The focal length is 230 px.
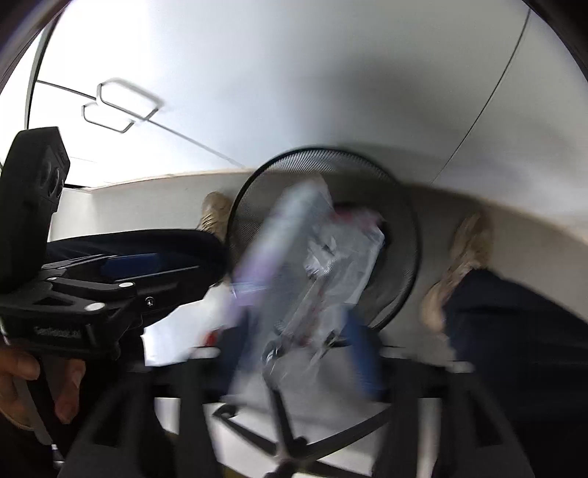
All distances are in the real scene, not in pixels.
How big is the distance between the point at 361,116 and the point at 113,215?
1.222m

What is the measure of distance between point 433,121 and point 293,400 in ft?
2.497

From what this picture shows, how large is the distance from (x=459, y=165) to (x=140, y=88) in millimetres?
422

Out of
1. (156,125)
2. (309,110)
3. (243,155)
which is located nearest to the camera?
(309,110)

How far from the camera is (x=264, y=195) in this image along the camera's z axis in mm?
312

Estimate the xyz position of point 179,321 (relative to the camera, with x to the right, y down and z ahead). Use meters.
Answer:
(-0.427, 0.251, 0.727)

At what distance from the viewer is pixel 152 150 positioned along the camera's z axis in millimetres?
383

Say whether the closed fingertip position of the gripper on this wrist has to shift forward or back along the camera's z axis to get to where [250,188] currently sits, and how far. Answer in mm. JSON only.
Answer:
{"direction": "forward", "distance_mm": 157}

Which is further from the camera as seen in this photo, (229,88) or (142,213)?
(142,213)

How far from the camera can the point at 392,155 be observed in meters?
0.298

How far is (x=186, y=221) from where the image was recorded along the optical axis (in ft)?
2.244

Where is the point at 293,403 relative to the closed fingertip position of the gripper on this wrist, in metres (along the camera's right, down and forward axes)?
(-0.009, 0.444, 0.482)

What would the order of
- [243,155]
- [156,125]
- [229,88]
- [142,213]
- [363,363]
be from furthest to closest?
[142,213] → [243,155] → [156,125] → [229,88] → [363,363]

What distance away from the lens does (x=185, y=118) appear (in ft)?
0.805

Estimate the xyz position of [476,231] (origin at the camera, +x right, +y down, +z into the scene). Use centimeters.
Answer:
(37.5, -4.6, 36.0)

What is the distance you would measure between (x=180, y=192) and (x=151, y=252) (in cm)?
69.4

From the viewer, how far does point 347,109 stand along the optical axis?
7.89 inches

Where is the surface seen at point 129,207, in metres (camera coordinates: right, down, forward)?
(-0.759, -0.207, 0.812)

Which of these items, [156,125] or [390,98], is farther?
[156,125]

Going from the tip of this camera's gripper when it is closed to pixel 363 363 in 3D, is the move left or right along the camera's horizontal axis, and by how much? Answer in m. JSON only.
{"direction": "right", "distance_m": 0.024}

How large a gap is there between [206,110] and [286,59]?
145 mm

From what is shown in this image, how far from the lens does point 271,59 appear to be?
131mm

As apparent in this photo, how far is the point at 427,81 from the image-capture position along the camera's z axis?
117 mm

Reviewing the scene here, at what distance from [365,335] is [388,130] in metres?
0.241

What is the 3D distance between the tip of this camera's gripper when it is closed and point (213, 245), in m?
0.072

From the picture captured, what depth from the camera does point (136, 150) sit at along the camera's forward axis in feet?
1.219
